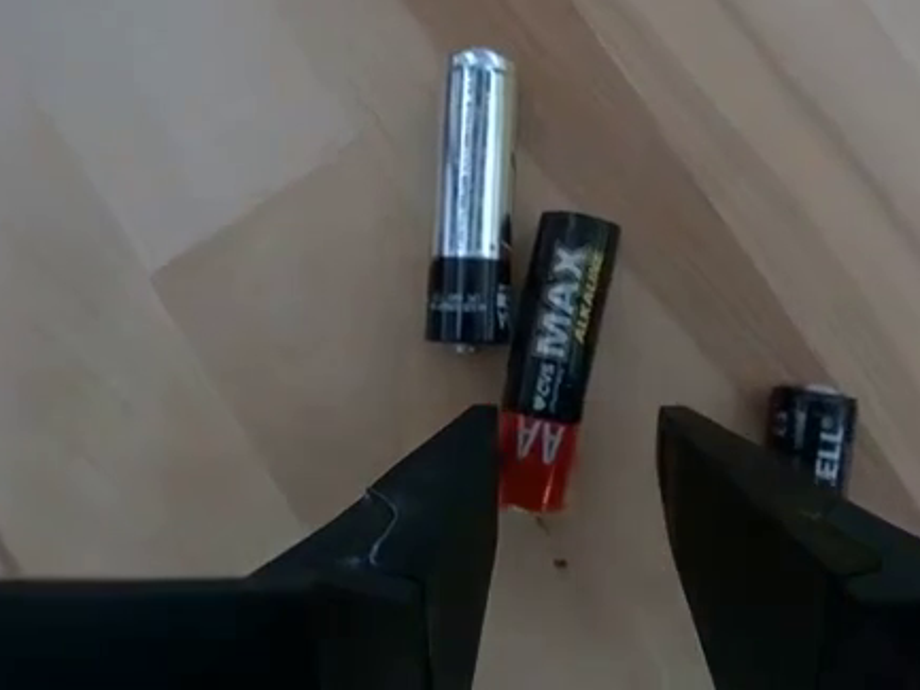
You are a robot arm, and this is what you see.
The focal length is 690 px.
The horizontal and vertical correction to target the black-and-red battery at (551, 359) is 0.4 cm left and 0.8 cm up.
The end effector points straight at the silver battery at (472, 194) after shifting 1.8 cm left and 3.4 cm up.
The estimated depth of the black-and-red battery at (551, 359) from the camera is 11.4 cm.
